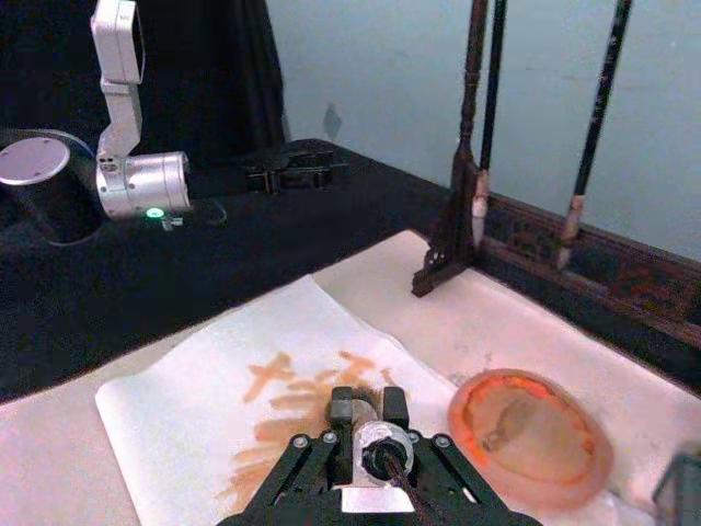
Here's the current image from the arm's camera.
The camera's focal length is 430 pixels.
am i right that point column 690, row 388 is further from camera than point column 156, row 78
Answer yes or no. No
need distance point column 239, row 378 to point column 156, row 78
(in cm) Around 74.8cm
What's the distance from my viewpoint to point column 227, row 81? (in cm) Around 95.1cm
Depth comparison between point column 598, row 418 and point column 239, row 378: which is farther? Point column 239, row 378
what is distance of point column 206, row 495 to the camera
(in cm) Around 28.5cm
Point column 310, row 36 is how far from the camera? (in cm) Around 81.6cm
